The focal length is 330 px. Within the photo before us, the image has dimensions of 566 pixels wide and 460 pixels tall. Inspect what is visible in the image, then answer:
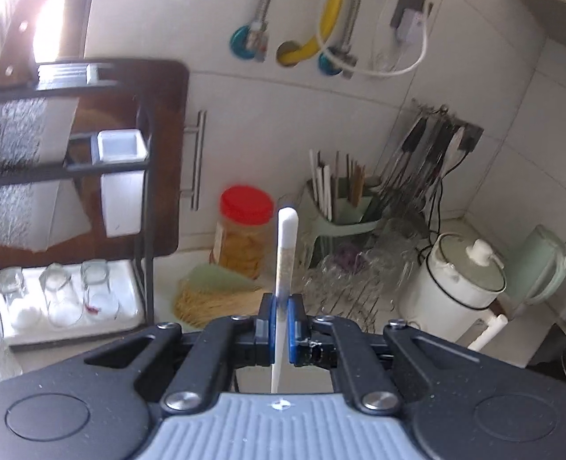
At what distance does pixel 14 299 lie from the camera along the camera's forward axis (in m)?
0.392

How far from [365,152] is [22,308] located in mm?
740

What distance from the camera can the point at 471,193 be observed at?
1.120 meters

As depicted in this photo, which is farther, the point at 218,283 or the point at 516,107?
the point at 516,107

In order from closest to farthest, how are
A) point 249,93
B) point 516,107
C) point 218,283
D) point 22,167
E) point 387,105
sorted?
point 22,167 → point 249,93 → point 218,283 → point 387,105 → point 516,107

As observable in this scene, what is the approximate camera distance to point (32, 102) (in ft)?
0.723

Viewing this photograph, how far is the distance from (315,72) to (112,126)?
0.343 metres

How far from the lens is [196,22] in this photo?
0.390 metres

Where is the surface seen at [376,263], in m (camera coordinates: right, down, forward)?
(0.170, 0.062, 0.591)

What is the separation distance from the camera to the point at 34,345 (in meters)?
0.381

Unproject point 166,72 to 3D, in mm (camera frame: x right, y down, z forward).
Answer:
(-161, -217, 405)

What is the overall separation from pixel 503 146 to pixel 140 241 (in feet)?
3.968

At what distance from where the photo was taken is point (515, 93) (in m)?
0.863

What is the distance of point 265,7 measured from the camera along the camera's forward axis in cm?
39.8

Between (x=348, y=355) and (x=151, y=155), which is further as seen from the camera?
(x=151, y=155)

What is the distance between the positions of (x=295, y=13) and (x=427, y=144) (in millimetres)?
409

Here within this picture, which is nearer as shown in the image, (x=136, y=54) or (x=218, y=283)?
(x=136, y=54)

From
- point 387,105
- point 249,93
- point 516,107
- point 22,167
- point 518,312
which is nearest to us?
point 22,167

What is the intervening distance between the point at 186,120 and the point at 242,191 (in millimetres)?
167

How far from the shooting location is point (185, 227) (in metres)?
0.624

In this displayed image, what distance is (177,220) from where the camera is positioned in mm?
508

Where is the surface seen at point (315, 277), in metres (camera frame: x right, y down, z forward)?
(0.054, 0.081, 0.562)

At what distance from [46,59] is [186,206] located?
0.323 m
